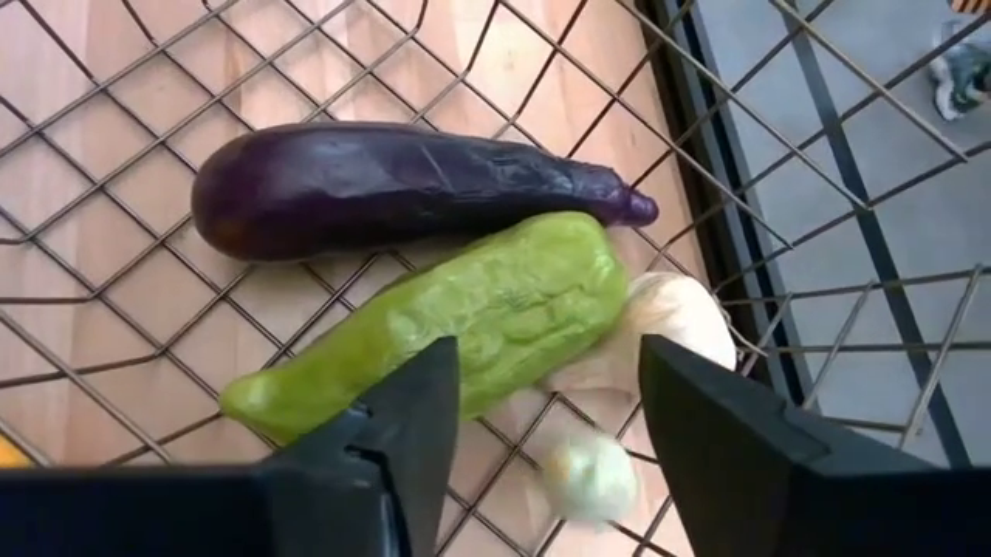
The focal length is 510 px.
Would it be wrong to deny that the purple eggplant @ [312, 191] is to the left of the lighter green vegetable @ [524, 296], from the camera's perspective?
yes
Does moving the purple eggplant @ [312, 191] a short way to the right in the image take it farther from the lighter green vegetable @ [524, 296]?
no
